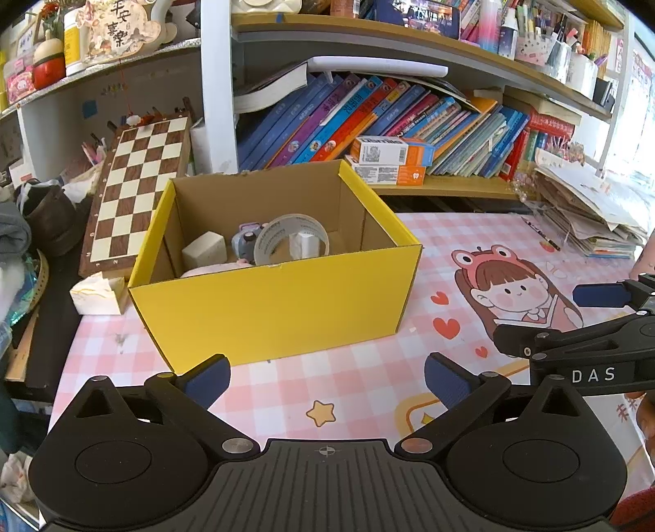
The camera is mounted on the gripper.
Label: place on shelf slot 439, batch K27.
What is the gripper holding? The gripper isn't holding anything.
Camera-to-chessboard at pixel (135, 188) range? 35.8cm.
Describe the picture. A black gripper faces a cluttered desk with a pink checked tablecloth, an open yellow box holding a roll of tape and other small items, a checkered board, and shelves of books behind.
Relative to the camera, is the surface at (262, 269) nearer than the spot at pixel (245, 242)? Yes.
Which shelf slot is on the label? Slot 439
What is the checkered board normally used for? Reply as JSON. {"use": "playing chess or checkers"}
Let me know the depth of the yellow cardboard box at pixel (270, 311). 24.1cm.
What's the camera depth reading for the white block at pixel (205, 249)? 35.1cm.
